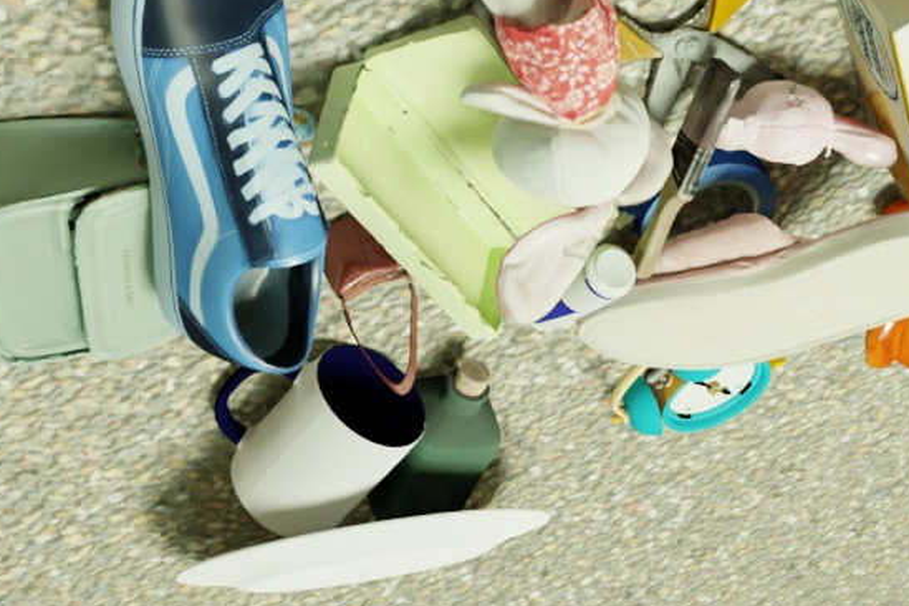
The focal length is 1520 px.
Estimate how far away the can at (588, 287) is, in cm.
91.6
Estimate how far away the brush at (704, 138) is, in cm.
86.6
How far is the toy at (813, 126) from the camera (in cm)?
87.7
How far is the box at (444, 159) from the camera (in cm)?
83.4
